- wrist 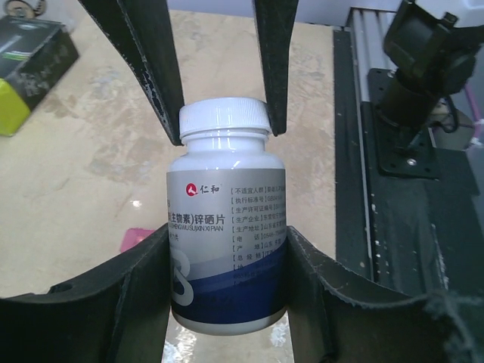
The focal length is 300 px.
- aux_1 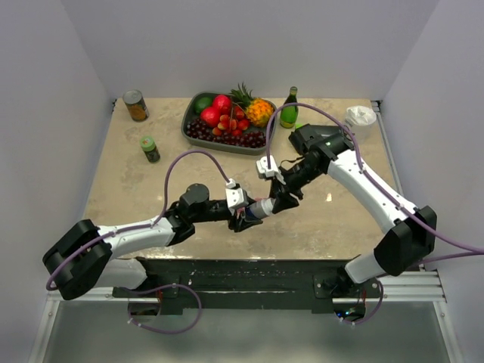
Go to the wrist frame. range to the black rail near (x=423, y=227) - 31.1 centimetres
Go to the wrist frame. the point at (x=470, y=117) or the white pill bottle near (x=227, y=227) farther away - The point at (x=470, y=117)
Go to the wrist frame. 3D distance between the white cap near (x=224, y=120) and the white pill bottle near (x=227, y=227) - 3.9 centimetres
